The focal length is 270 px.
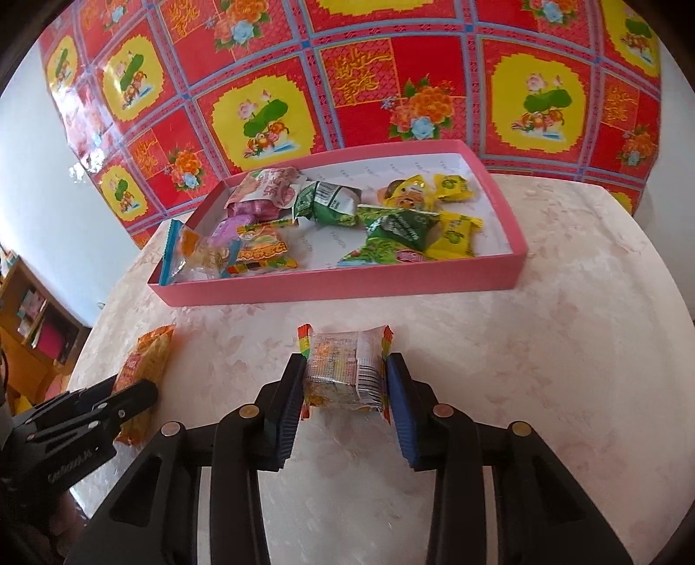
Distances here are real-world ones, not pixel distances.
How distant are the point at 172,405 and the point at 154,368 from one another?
3.0 cm

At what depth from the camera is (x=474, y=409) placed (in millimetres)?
109

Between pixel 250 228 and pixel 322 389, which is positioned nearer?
pixel 322 389

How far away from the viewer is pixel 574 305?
12.3cm

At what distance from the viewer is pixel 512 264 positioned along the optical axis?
0.417ft

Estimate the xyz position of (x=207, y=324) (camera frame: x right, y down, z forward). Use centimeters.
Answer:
(-10.6, 2.6, 18.1)

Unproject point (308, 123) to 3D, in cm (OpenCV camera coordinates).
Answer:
(-4.1, -17.1, 23.3)

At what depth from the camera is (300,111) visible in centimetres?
22.2

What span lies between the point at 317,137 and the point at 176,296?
20.6cm

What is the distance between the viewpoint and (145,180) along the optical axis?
0.287 m

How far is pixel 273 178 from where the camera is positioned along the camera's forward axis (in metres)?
0.240

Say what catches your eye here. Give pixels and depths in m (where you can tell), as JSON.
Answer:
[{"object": "pink box", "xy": [339, 287], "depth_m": 0.156}, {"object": "small clear candy packet", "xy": [343, 374]}]

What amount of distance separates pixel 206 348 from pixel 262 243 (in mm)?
86

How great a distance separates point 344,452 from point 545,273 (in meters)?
0.165

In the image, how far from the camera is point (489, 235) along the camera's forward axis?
17.4 centimetres

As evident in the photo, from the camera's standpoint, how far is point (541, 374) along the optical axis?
10.8 centimetres

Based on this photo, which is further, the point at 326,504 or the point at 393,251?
the point at 393,251

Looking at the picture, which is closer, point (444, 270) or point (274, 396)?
point (274, 396)
